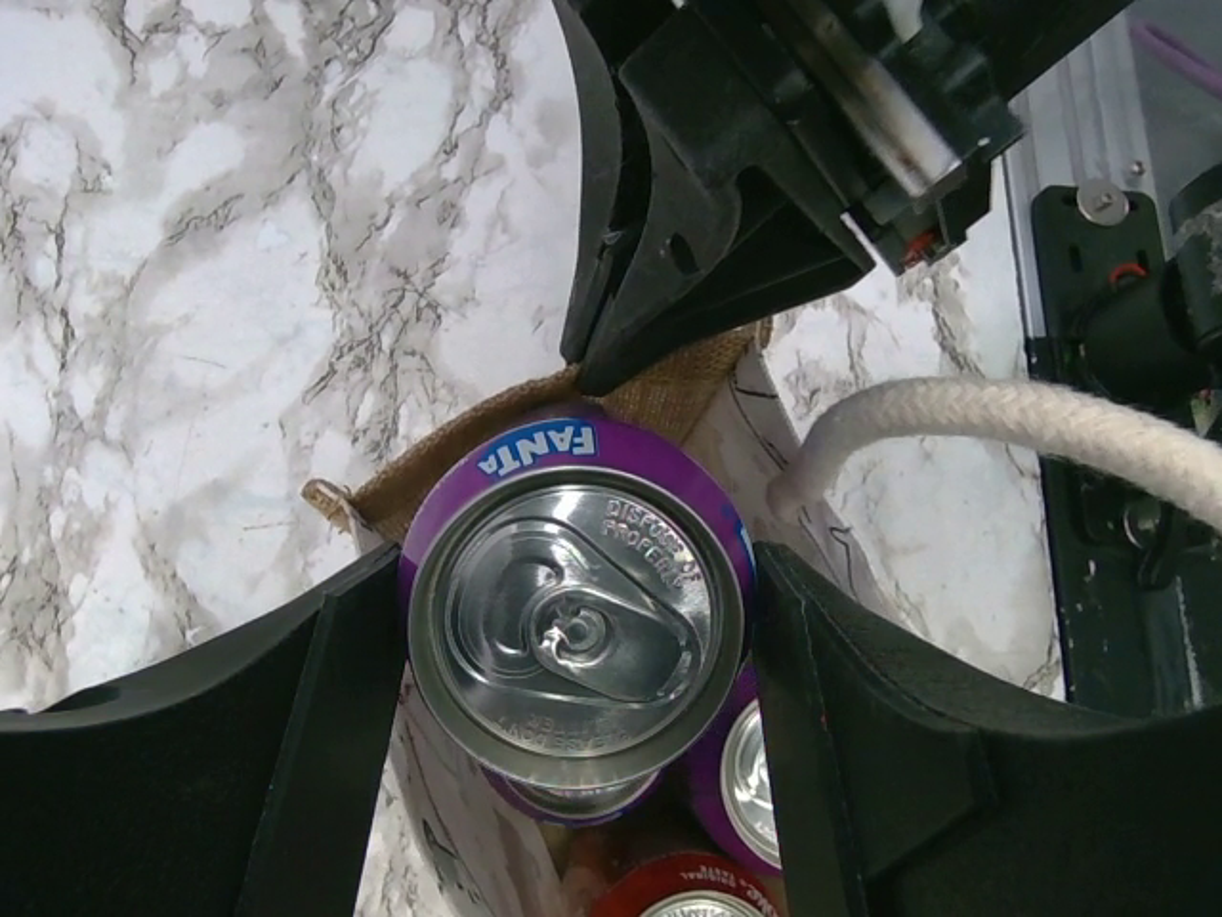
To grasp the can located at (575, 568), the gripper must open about 2.3 inches.
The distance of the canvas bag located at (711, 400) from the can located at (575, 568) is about 5.4 inches.
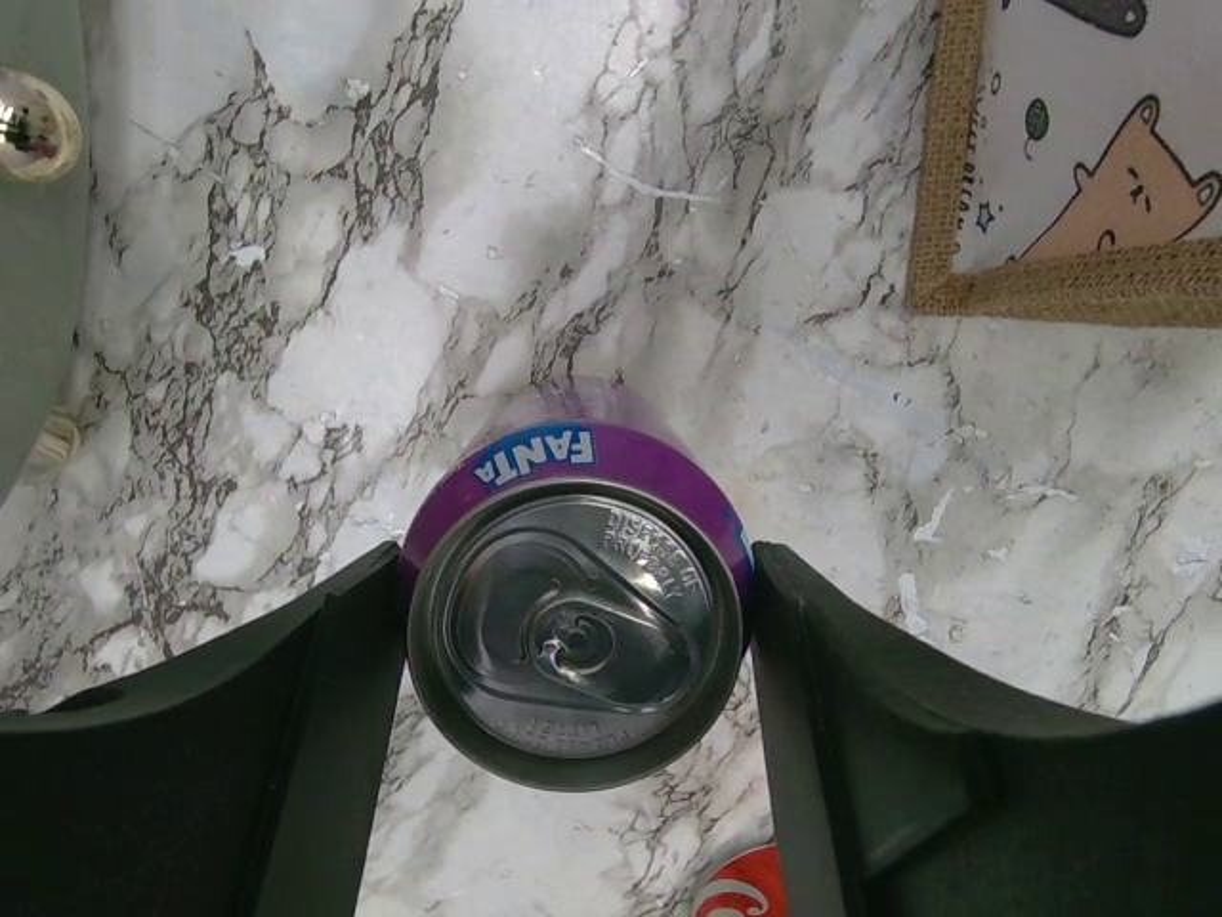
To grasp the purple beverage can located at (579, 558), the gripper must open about 2.4 inches.
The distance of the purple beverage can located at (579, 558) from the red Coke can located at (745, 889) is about 7.0 inches.
